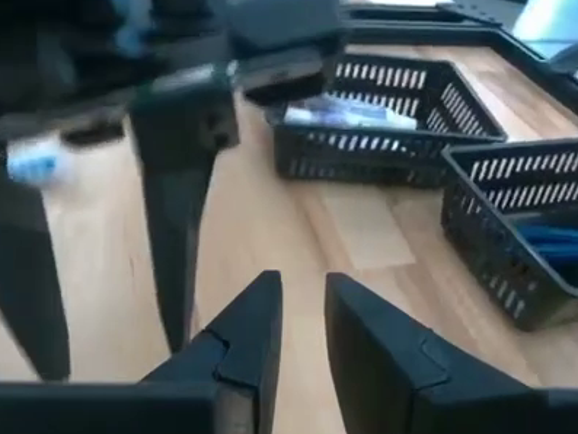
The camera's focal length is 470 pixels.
Of the two, pixel (267, 396) and pixel (565, 5), which is closest to the camera? Answer in a sentence. -> Depth-wise, of pixel (267, 396) and pixel (565, 5), the nearer is pixel (267, 396).
I'd like the distance from the camera to pixel (303, 287). Answer in a sentence. -> In camera coordinates, pixel (303, 287) has a depth of 25.9 cm.
camera distance: pixel (201, 208) less than pixel (137, 238)? (yes/no) -> Yes.
What's the distance from my viewpoint to pixel (437, 254)? Answer in a sentence. -> The depth of pixel (437, 254) is 29.4 cm.
how far away is pixel (425, 220) from the camera in this shot
Answer in a sentence. -> The z-distance from the camera to pixel (425, 220) is 31.6 cm.
